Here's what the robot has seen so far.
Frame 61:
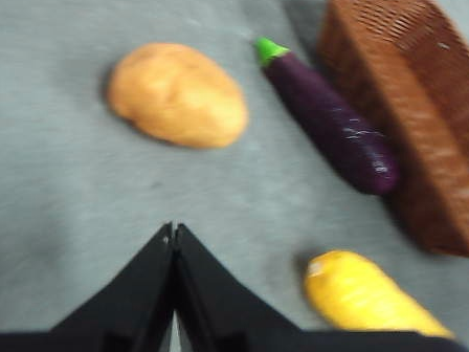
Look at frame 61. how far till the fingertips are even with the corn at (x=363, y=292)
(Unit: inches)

5.1

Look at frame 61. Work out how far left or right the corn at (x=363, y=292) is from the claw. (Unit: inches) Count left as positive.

-4.6

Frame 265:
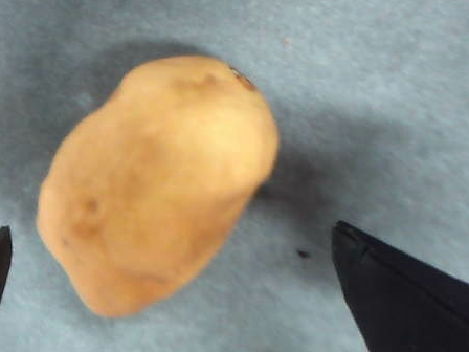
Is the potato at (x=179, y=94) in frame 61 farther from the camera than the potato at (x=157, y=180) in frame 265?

yes

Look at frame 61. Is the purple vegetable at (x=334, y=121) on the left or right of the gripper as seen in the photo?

right

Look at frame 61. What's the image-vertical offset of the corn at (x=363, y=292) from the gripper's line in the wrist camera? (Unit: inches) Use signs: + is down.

4.6

